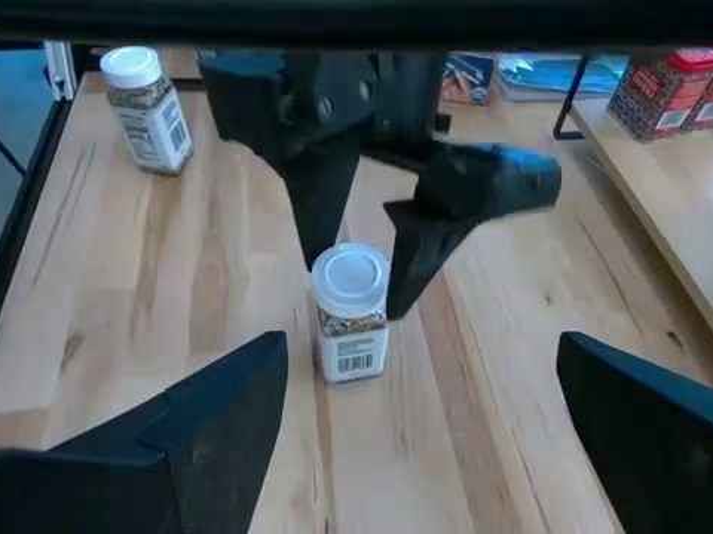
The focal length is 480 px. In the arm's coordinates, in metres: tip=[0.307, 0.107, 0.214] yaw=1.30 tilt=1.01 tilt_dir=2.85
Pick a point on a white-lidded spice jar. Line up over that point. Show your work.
White-lidded spice jar: pixel (349, 313)
Spot straight below the gripper: (382, 529)
Error right in the image: about -0.023 m
Error up in the image: about 0.091 m
Image right, in the arm's axes = (cos(yaw), sin(yaw)) = (cos(1.30), sin(1.30)) = (0.267, 0.964)
Image up, in the arm's axes = (-sin(yaw), cos(yaw)) = (-0.964, 0.267)
Move = error right * image right + error up * image up = -0.023 * (0.267, 0.964) + 0.091 * (-0.964, 0.267) = (-0.094, 0.002) m
Target = tip + move = (0.307, 0.107) + (-0.094, 0.002) = (0.213, 0.109) m
Distance to move = sqrt((-0.094)^2 + 0.002^2) = 0.094 m
Already lined up (within 0.02 m)? 0.094 >= 0.02, so no
